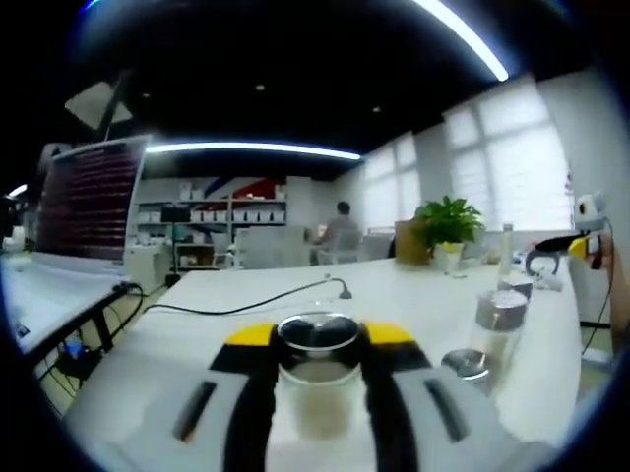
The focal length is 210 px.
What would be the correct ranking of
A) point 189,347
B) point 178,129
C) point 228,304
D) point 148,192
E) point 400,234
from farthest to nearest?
point 148,192 > point 178,129 > point 400,234 > point 228,304 > point 189,347

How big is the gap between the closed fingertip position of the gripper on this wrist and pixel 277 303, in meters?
0.447

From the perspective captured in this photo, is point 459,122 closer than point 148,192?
Yes

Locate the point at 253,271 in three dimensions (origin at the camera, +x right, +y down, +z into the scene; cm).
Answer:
(-33.9, 19.5, 98.8)

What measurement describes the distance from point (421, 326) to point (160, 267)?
399.1cm

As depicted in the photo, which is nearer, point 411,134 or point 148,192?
point 411,134

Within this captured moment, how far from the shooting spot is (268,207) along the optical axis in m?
5.106

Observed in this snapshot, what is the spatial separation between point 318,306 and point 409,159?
133.24 inches

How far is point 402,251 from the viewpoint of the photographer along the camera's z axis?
113.4 cm

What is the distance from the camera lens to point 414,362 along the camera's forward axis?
60mm

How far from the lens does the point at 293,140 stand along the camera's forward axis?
3856 millimetres

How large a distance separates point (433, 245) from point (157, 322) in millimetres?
1125

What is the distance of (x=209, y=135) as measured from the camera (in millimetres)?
3099

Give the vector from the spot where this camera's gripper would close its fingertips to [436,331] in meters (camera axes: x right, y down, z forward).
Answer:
(0.224, 0.138, 0.190)

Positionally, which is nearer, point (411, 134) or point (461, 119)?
point (461, 119)

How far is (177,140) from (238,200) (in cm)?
221.6

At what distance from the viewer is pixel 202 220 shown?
4485 mm

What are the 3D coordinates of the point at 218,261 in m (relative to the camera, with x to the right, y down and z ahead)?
(-1.659, 0.448, 3.013)

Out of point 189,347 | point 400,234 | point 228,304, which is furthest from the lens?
point 400,234

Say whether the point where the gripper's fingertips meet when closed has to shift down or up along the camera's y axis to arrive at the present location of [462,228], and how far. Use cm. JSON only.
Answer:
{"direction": "up", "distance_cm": 7.4}

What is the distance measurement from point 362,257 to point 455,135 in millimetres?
2193

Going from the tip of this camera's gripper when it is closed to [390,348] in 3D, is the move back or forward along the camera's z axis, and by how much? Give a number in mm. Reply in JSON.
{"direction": "back", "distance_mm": 50}

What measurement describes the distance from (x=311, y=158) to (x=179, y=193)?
11.812 ft

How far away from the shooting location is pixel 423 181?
113.29 inches

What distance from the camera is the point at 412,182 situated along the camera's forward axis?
10.249ft

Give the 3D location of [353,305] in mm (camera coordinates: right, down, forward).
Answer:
(87, 189, 514)

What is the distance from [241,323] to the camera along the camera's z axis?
0.387 m
